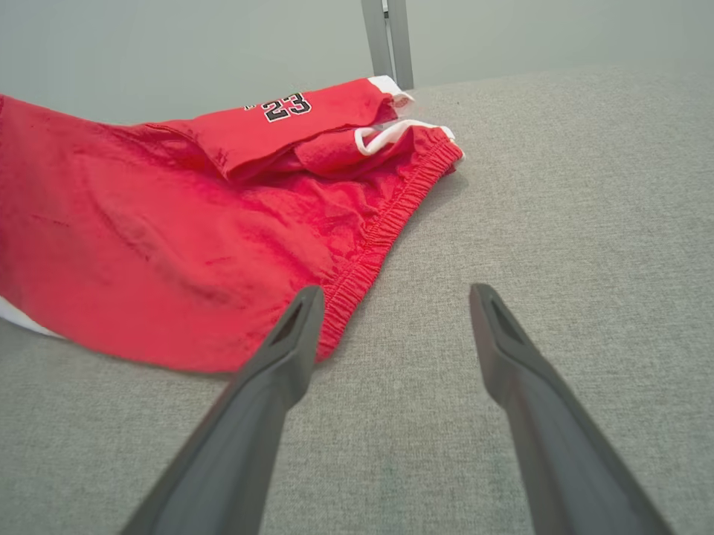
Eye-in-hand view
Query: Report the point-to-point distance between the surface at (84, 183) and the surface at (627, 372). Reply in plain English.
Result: Straight-line distance, the surface at (84, 183) to the surface at (627, 372): 0.362 meters.
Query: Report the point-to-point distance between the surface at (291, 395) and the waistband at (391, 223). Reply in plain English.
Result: Straight-line distance, the surface at (291, 395) to the waistband at (391, 223): 0.162 meters.
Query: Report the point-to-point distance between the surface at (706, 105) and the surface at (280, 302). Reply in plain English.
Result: Straight-line distance, the surface at (706, 105) to the surface at (280, 302): 0.391 meters.
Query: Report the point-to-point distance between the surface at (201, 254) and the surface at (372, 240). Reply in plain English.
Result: Straight-line distance, the surface at (201, 254) to the surface at (372, 240): 0.109 meters.
